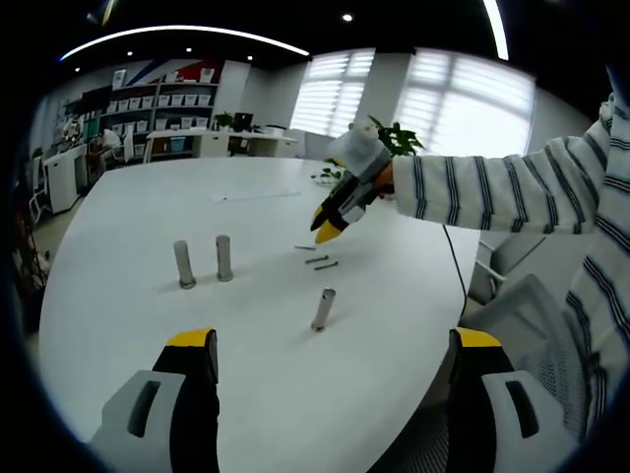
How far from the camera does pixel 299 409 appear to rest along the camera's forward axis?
0.491ft

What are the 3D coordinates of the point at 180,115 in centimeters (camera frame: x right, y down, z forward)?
(-338.4, -285.4, 321.6)

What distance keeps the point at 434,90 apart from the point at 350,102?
1431 mm

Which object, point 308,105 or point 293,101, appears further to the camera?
point 293,101

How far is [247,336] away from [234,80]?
19.251ft

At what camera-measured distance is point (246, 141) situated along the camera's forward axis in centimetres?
355.3

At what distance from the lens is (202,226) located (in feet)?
1.20

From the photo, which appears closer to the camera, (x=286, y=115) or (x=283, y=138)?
(x=283, y=138)

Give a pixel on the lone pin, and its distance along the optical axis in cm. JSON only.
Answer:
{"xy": [324, 308], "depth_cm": 22.3}

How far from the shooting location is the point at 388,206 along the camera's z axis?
0.83m

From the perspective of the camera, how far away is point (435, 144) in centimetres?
208.2

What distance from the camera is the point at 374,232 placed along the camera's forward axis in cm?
55.4

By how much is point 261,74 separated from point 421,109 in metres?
4.65

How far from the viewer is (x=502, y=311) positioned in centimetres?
23.7

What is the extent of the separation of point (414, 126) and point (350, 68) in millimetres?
1742

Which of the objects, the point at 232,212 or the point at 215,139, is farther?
the point at 215,139

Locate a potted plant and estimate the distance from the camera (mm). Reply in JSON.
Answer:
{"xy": [394, 138], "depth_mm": 862}

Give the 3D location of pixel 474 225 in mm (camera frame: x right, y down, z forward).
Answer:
(220, -24, 259)

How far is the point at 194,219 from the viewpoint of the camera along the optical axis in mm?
378
